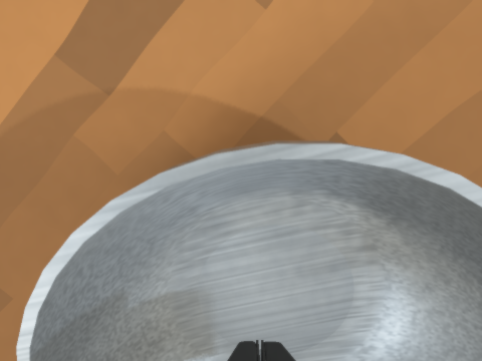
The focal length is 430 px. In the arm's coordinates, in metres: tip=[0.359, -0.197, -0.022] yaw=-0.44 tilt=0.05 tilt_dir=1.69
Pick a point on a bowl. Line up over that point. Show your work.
Bowl: at (291, 264)
Where the gripper would land: (255, 292)
Offset right in the image ≈ 0.011 m
Offset up in the image ≈ 0.012 m
Image right, in the arm's axes = (cos(yaw), sin(yaw)) = (cos(-0.44), sin(-0.44)) = (0.905, -0.426)
Image up, in the arm's axes = (-sin(yaw), cos(yaw)) = (0.426, 0.905)
Move = offset right × image right + offset up × image up = 0.011 × (0.905, -0.426) + 0.012 × (0.426, 0.905) = (0.015, 0.006) m
Target = tip + move = (0.359, -0.197) + (0.015, 0.006) = (0.374, -0.191) m
Distance to move = √(0.015² + 0.006²) = 0.016 m
Lined up already (within 0.02 m)? 0.016 < 0.02, so yes
